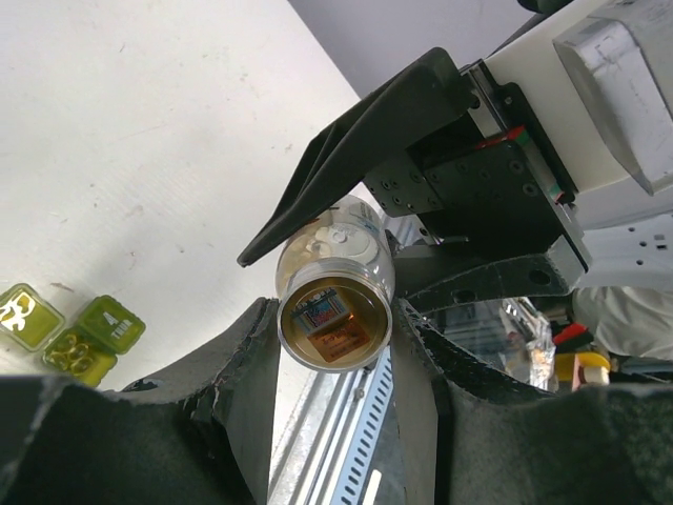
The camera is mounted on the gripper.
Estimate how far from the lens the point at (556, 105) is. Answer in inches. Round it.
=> 5 in
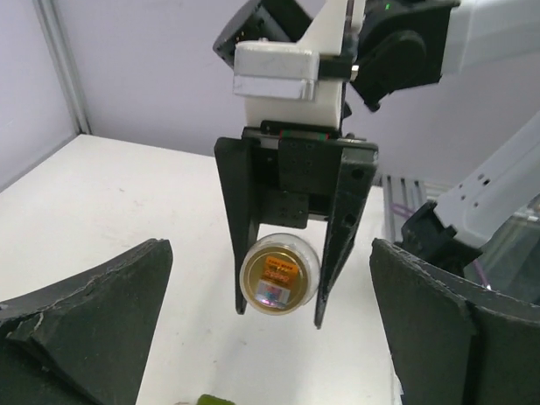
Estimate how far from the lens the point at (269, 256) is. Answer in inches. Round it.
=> 7 in
